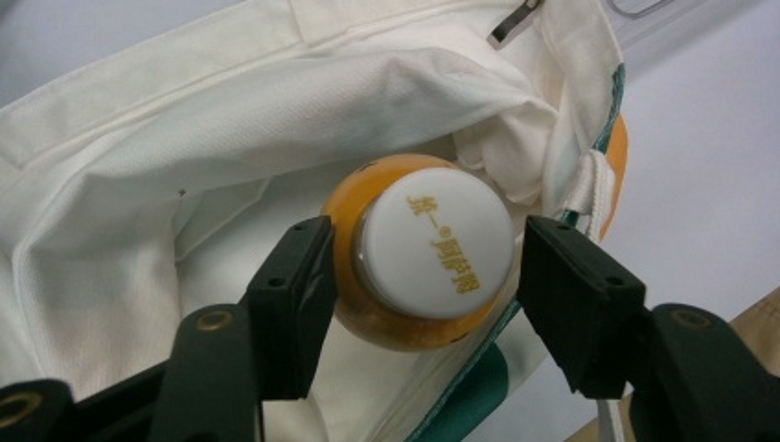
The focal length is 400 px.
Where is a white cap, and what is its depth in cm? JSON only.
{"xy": [436, 242], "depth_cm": 7.8}
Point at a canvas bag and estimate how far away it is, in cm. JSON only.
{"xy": [179, 150], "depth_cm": 14.7}
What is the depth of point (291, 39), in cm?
21.6
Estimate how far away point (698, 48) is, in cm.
27.3
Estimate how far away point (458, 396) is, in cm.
17.9
